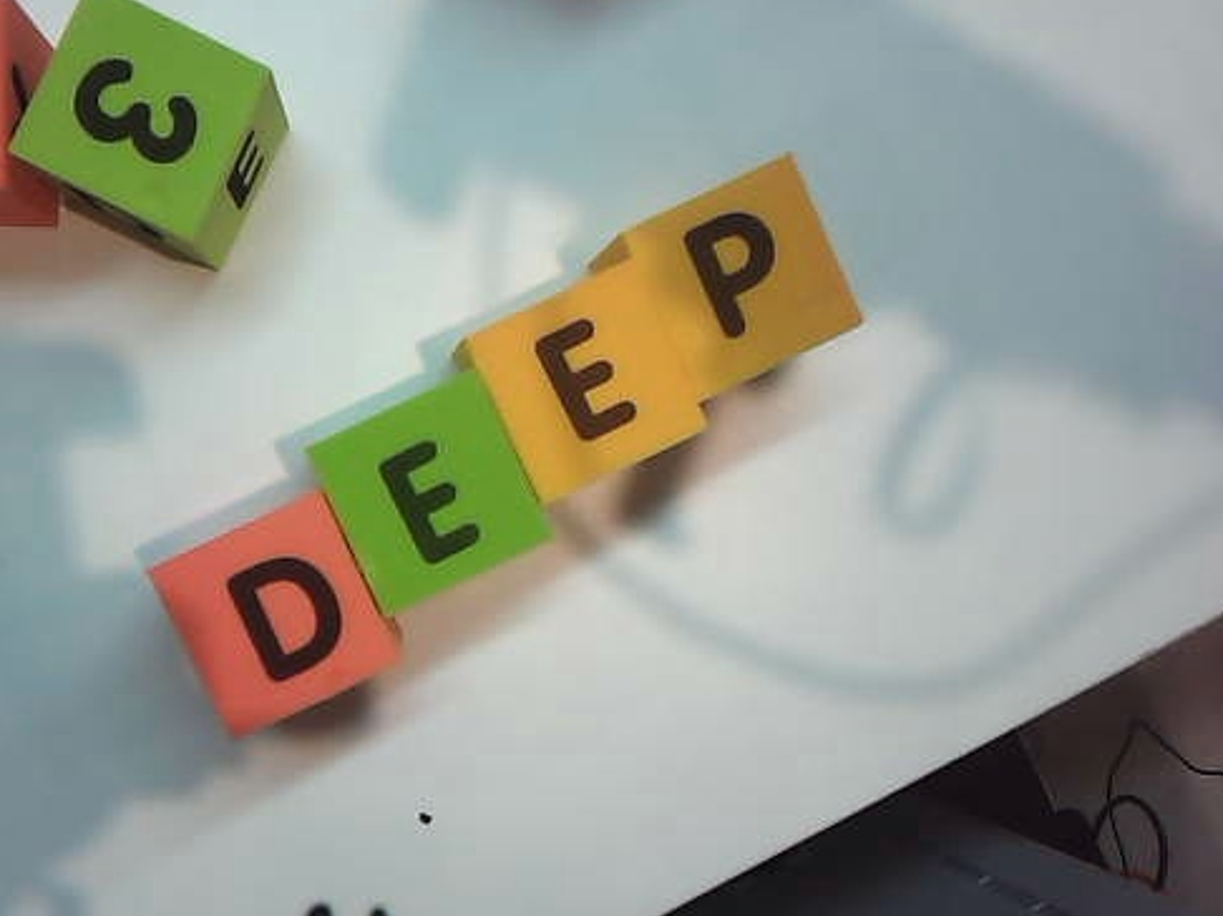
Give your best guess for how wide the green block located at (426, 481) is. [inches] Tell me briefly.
1.9 inches
